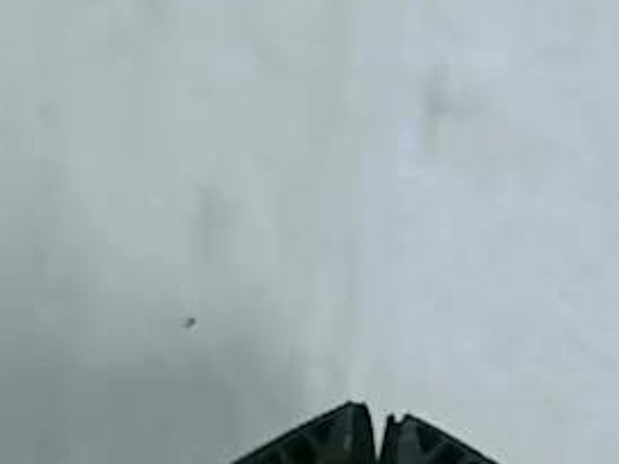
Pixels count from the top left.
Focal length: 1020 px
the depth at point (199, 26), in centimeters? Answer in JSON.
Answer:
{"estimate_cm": 15.1}
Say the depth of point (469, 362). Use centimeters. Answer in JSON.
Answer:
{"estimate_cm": 16.1}
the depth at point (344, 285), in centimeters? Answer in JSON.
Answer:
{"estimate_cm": 15.5}
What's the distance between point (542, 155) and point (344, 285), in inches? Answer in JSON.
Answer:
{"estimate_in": 1.6}
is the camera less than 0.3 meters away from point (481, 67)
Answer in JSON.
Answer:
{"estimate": true}
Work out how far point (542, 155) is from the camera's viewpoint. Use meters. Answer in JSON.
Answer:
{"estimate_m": 0.168}
